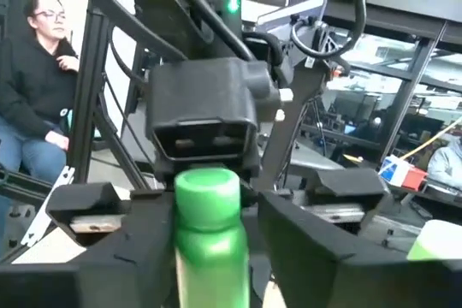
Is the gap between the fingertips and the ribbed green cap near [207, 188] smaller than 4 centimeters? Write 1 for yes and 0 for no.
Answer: 1
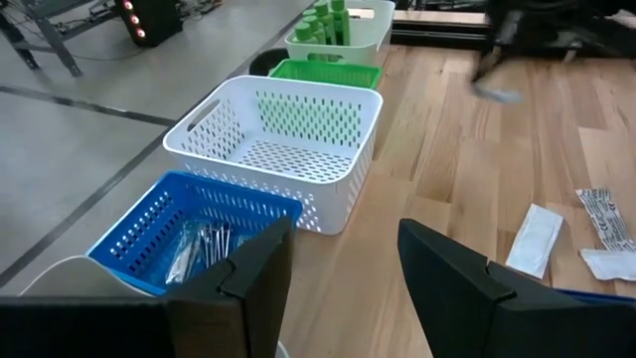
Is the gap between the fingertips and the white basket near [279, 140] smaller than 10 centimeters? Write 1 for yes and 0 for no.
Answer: 0
